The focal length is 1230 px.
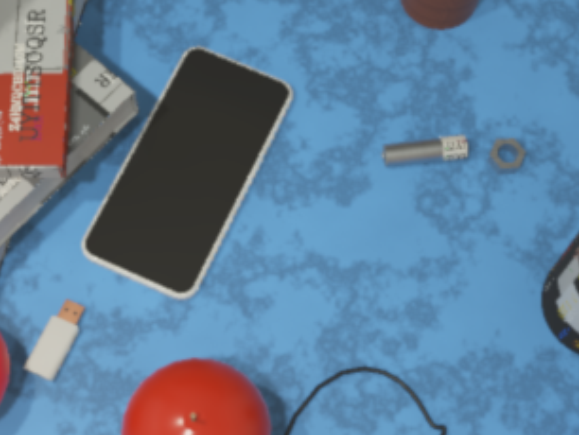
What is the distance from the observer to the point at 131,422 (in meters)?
0.633

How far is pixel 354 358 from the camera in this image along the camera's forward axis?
2.323 feet

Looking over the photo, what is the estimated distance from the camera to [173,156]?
2.424 ft

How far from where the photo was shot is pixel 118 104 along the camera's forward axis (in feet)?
2.291

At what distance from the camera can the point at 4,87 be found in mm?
682

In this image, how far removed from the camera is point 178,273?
28.09 inches

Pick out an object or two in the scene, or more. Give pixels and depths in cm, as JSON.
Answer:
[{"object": "nut", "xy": [500, 163], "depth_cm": 74.1}, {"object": "phone", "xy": [188, 173], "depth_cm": 73.5}]

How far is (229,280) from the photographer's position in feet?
2.367
